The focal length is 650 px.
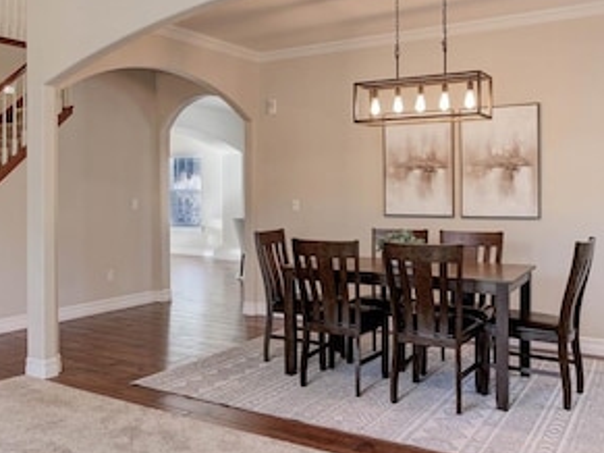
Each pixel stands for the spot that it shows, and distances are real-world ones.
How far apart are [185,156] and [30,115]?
32.4ft

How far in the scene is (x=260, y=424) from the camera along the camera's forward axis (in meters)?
3.83

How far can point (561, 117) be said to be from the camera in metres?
5.85

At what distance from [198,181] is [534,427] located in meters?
11.2

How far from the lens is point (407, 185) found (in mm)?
6499

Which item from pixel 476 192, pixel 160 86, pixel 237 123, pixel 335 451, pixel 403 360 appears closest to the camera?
pixel 335 451

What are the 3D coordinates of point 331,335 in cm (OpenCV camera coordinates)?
(19, 80, 496)

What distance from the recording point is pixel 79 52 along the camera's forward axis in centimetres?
428

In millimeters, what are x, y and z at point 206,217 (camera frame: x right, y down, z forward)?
(-2149, -224, 14103)

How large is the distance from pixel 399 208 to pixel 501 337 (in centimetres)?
252

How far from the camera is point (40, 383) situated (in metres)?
4.44

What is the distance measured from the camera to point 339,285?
4508mm

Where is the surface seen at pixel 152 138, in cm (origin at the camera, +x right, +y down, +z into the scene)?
(-193, -113, 802)

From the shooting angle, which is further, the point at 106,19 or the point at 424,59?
the point at 424,59

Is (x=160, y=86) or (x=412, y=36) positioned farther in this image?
(x=160, y=86)

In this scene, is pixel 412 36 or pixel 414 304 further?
pixel 412 36

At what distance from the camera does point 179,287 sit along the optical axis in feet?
30.8

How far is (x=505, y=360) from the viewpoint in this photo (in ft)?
13.7

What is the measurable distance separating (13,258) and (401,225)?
12.6 feet

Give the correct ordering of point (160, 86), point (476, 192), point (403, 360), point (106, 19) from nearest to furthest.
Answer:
point (106, 19), point (403, 360), point (476, 192), point (160, 86)

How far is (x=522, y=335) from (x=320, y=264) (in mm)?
1350

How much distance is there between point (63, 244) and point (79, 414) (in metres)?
3.33

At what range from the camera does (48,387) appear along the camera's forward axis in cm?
435
